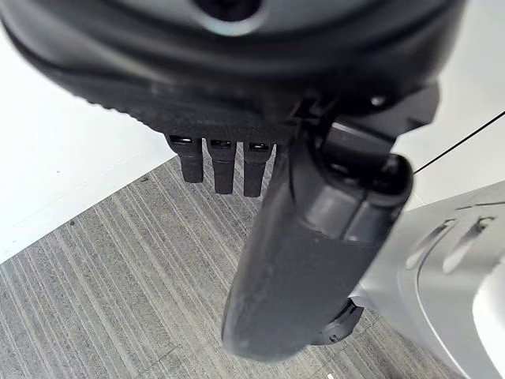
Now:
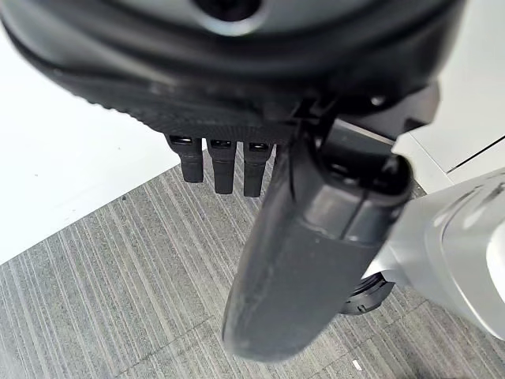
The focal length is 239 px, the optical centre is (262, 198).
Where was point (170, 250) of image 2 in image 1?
[127, 277]
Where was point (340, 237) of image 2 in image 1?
on the gripper
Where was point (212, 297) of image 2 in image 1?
[178, 324]
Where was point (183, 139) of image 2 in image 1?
on the gripper
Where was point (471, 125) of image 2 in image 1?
[423, 131]
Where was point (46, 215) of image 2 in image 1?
out of view
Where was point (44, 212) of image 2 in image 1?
out of view
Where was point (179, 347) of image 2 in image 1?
out of view
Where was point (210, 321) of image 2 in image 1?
[176, 351]
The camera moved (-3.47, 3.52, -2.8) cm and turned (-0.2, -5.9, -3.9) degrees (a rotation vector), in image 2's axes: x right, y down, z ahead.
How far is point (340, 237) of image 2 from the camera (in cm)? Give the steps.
Same point in image 1: it moves with the camera, so can't triangulate
Depth by eye ≈ 6.2 cm
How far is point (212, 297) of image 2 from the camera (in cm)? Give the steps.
Same point in image 1: (178, 324)
Lens distortion: small
Corrected for the turn = (178, 324) rotated by (0.2, 5.9, 3.9) degrees = (197, 314)
Shift in y = 314 − 297 = 17 px
Pixels from centre = 314 − 198 = 116 px
Depth = (focal length × move down − pixels from centre × move ahead) / shift = (239 × 3.52 − 116 × (-2.8)) / 17 = (841.28 − (-324.8)) / 17 = 1166.08 / 17 = 68.6 cm
